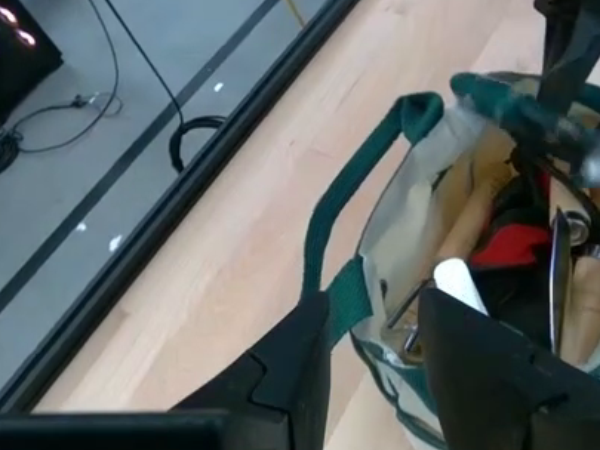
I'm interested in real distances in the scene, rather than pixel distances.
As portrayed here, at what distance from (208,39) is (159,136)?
54.9 cm

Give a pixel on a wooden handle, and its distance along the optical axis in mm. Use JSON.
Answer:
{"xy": [467, 230], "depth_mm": 226}

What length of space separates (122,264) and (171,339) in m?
0.08

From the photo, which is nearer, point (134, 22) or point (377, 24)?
point (377, 24)

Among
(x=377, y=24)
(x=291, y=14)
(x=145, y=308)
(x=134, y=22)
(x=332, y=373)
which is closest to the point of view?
(x=332, y=373)

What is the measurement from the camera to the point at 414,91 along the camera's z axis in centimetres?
44.2

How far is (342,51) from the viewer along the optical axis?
0.50 meters

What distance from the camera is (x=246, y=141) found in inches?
18.24

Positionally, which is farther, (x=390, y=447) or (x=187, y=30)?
(x=187, y=30)

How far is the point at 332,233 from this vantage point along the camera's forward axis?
0.38m

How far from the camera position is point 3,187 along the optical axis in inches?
74.71

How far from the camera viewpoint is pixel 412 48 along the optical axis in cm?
47.5

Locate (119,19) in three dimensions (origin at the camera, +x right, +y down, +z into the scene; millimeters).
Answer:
(-867, -988, 2338)

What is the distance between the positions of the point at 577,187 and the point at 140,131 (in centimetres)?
184.6

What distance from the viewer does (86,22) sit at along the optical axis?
7.873 feet

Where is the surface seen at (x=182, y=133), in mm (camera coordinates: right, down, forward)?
(-336, -263, 1405)

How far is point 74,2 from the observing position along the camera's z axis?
2555 millimetres

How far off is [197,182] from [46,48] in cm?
221.4
